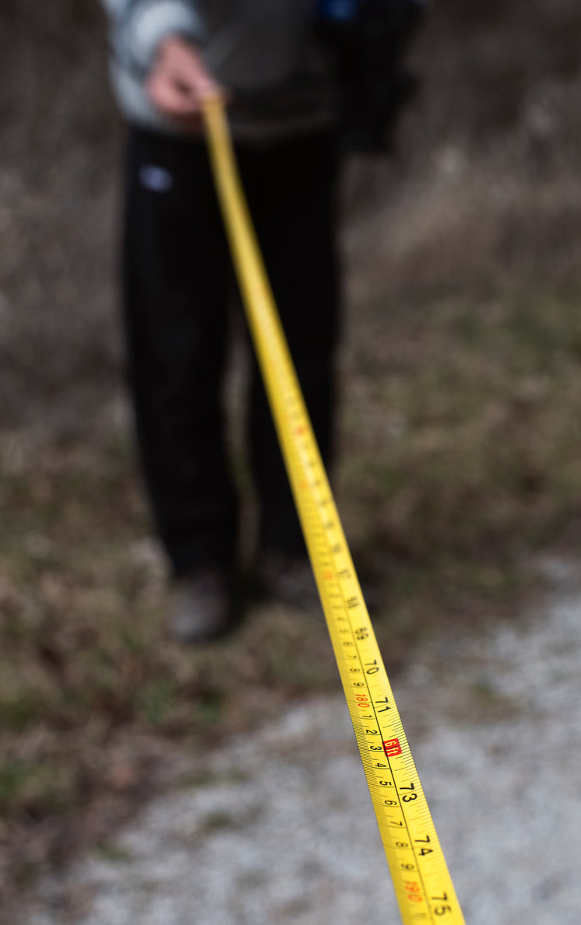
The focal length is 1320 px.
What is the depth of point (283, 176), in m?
2.574
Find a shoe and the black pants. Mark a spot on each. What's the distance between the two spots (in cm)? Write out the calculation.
Shoe: pixel (202, 606), depth ≈ 269.1 cm
Black pants: pixel (198, 332), depth ≈ 258.1 cm
Difference across the image ≈ 55.0 cm
Depth difference = 269.1 − 258.1 = 11.0 cm
Straight-line distance = √(difference across the image² + depth difference²) = √(55.0² + 11.0²) = 56.1 cm
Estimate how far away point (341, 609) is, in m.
1.558
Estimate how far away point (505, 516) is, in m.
3.131
